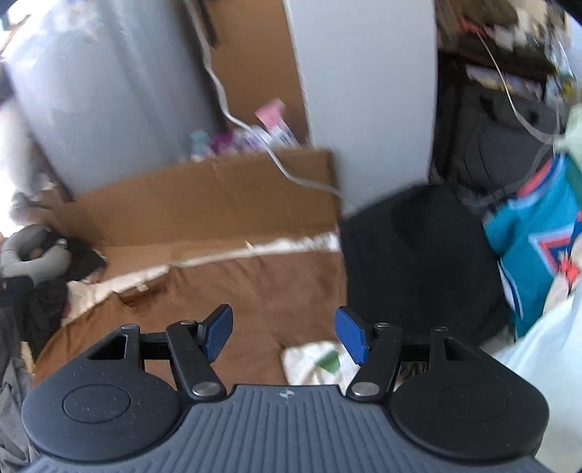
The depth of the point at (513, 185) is 54.1cm.
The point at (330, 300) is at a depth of 48.9cm.
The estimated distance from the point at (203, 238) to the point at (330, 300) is 38.8cm.
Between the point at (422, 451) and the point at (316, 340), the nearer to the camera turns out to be the point at (422, 451).
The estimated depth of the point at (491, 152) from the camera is 53.4cm.
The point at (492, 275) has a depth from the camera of 34.7cm.
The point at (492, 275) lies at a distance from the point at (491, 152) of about 40.4cm.
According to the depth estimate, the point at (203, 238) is 69.7cm from the camera.
